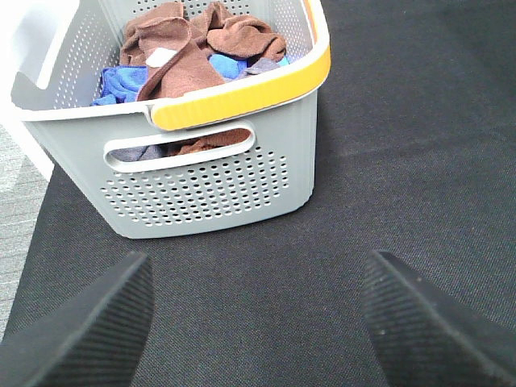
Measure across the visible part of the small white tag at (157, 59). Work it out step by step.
True size: about 3.2 cm
Opposite edges: (149, 67), (168, 49)
Apparent size = sqrt((168 - 149)^2 + (67 - 49)^2) = 26 px
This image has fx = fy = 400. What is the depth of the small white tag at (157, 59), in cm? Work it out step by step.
Depth = focal length * true size / apparent size = 400 * 3.2 / 26 = 49.2 cm
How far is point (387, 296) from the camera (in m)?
0.10
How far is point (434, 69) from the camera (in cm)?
55.5
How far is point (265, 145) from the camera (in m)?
0.32
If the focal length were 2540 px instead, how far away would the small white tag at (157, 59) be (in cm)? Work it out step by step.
Depth = focal length * true size / apparent size = 2540 * 3.2 / 26 = 312.6 cm
